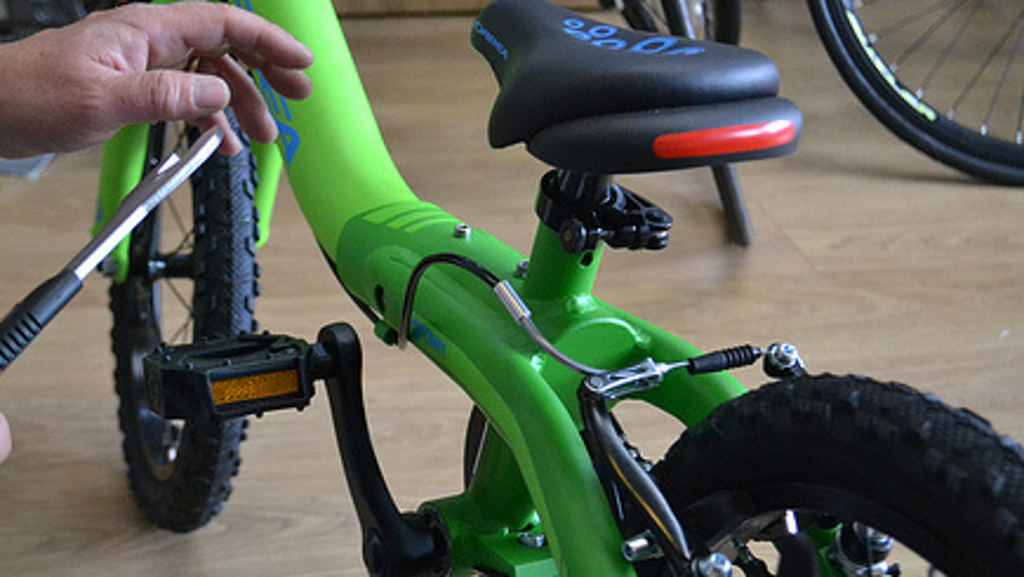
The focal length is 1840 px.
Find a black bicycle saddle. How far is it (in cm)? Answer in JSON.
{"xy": [627, 93], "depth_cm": 90.2}
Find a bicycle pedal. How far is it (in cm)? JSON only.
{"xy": [234, 377], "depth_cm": 108.9}
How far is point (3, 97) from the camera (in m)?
0.967
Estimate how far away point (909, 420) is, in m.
0.815
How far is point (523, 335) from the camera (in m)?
1.025
